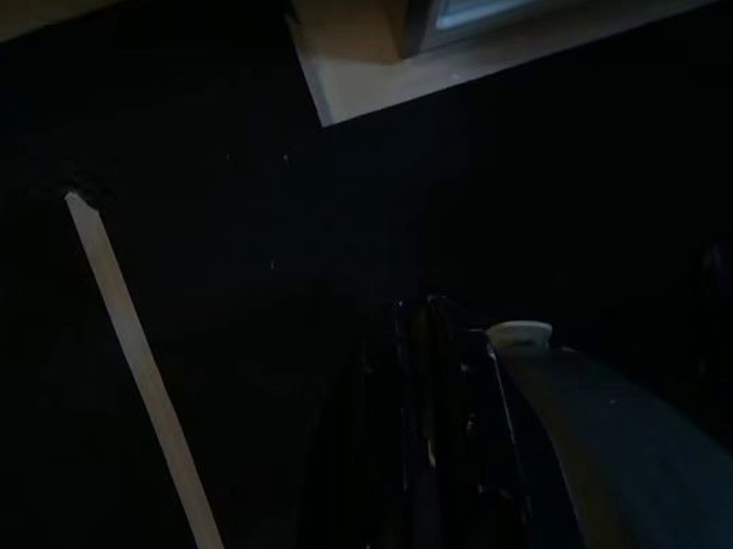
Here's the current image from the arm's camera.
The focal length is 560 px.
Q1. What depth would a depth sensor at the camera report for the spot at pixel (x=410, y=25)? A rough figure will do.
A1. about 50 centimetres

Q2. What's the depth to the spot at pixel (x=550, y=55)? A rough figure will do.
A2. about 60 centimetres

Q3. What distance is the spot at pixel (x=403, y=115) from the camera at? A rough figure will do.
A3. about 61 centimetres

